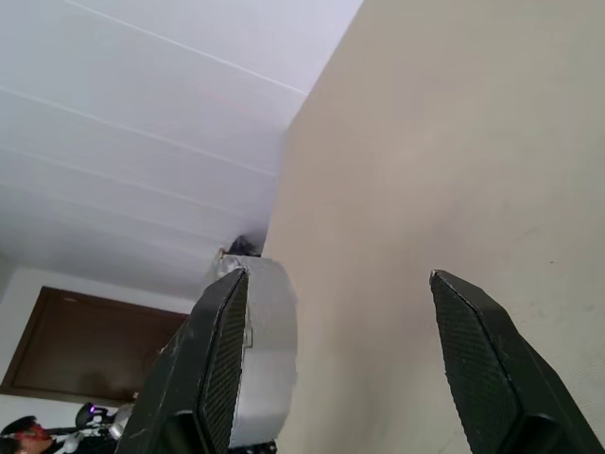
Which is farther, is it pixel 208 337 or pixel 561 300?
pixel 561 300

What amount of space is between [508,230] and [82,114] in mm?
954

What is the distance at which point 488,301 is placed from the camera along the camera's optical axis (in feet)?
0.275

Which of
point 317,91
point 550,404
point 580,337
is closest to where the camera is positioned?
point 550,404

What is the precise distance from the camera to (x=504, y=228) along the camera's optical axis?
0.621 feet

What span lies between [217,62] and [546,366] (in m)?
0.739

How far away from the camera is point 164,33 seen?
2.168ft

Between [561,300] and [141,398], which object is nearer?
[141,398]

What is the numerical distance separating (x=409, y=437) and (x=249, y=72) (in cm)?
66.4

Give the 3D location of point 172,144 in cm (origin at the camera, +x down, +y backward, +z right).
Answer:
(-20.1, -91.0, -30.6)

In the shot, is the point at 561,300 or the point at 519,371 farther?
the point at 561,300

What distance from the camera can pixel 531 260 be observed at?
0.169 metres

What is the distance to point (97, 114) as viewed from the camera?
86.3 cm

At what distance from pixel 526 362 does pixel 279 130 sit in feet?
2.622

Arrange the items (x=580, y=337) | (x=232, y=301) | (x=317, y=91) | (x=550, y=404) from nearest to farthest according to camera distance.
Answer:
1. (x=550, y=404)
2. (x=232, y=301)
3. (x=580, y=337)
4. (x=317, y=91)

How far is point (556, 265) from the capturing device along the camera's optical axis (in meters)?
0.157

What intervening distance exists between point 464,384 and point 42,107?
105.8 centimetres

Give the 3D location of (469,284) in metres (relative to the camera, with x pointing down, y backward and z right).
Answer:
(0.014, -0.092, 0.042)

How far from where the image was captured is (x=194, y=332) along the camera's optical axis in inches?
2.98

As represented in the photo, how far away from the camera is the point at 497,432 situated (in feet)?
0.226

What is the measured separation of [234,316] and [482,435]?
0.057m

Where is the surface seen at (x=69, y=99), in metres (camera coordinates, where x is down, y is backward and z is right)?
(-0.287, -0.836, -0.516)

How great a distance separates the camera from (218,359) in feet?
0.235
